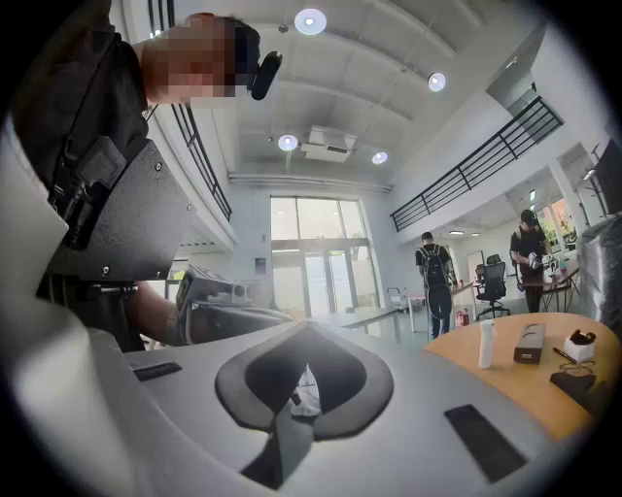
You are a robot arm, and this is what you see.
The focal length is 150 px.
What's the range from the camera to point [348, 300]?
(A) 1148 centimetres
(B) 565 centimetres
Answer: (B)
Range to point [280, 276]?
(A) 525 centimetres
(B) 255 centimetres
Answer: (A)
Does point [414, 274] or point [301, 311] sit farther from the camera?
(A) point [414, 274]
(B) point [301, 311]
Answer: (A)
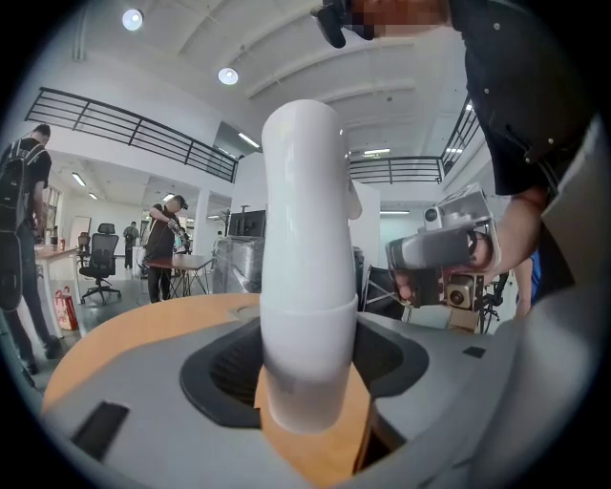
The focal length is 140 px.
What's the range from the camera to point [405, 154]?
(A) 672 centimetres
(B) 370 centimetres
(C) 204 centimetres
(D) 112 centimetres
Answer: (A)
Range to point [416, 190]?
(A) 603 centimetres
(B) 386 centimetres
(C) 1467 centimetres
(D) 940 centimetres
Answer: (B)
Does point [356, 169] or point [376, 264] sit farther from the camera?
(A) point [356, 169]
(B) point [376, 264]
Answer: (A)
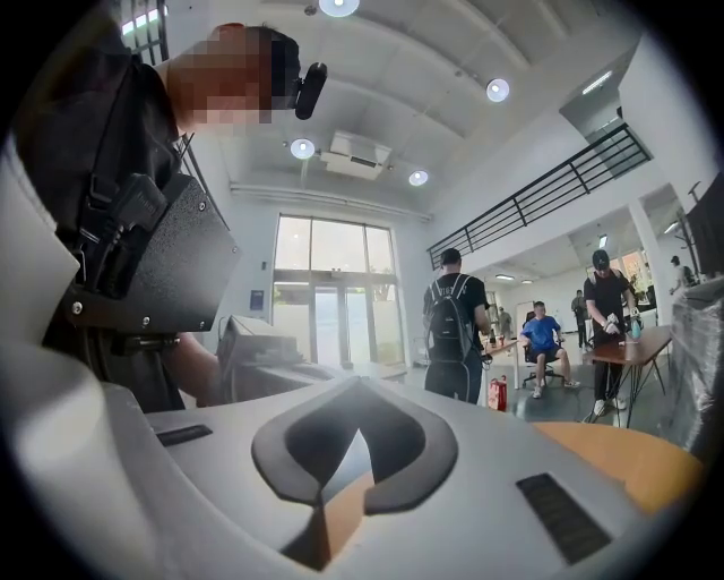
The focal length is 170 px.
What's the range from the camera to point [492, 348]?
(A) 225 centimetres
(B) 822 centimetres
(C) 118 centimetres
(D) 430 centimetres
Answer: (A)
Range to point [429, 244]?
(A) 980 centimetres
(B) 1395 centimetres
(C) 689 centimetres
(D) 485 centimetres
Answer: (C)
